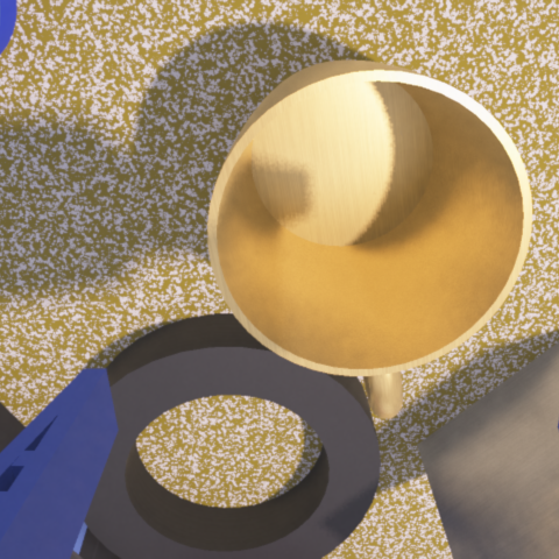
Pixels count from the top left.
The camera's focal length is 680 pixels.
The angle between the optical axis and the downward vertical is 26 degrees.
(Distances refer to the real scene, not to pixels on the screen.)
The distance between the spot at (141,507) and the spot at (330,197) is 14.1 cm.
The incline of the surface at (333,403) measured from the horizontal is 0 degrees.
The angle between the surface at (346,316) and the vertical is 6 degrees.
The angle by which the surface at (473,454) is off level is 90 degrees.
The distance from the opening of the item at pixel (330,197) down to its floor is 6.8 cm.
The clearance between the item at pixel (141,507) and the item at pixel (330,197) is 1.2 cm.
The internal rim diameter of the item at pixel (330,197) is 7.7 cm.
